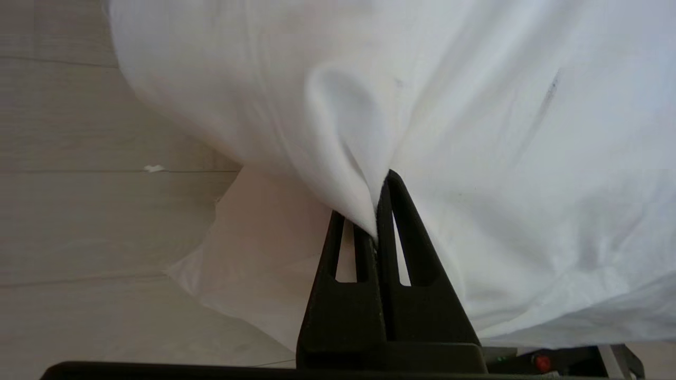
Does pixel (80,99) fall at a range of less than 1000 millimetres from the camera?
Yes.
If I'm looking through this camera, how far away is pixel (43,185)? Give it in mm. Just the number.
565
Need depth of pixel (49,163) from the camera. Give it in mm. Just the number.
572
How distant is pixel (116,283) from pixel (43,185)? Give it in mm. Just the number.
202
What depth would a depth sensor at the camera report for pixel (88,192)? Give it in mm. Just the number.
586
What's the camera's distance to pixel (45,270)? Give it in mm. Just the number.
552
Find the depth of pixel (116,283). Give it in mm. Just the number.
582
In this picture, how far from the camera is pixel (71,265)? Give it in mm. Just the number.
565
